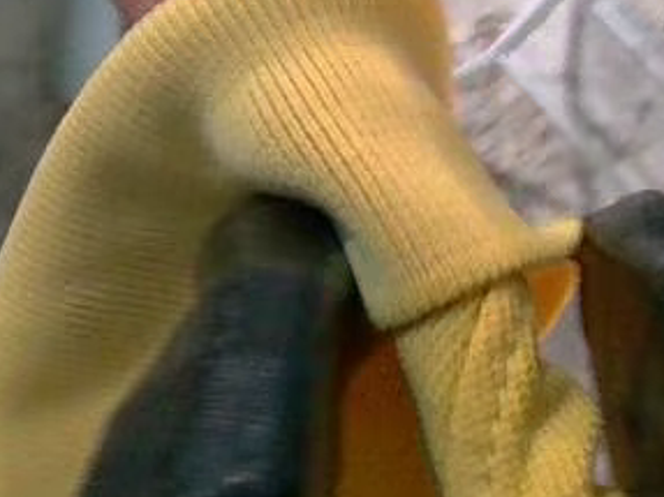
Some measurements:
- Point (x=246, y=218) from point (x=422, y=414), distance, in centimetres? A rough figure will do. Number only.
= 2
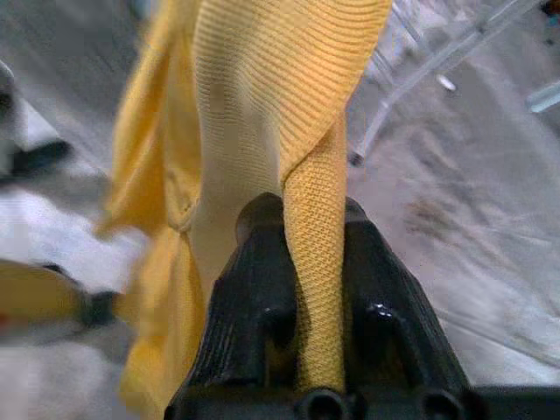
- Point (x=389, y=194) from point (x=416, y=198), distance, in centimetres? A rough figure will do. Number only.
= 10
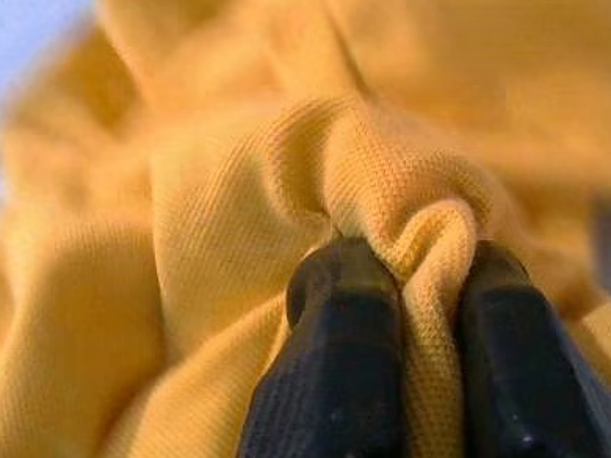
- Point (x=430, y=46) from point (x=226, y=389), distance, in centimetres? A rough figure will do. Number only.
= 7
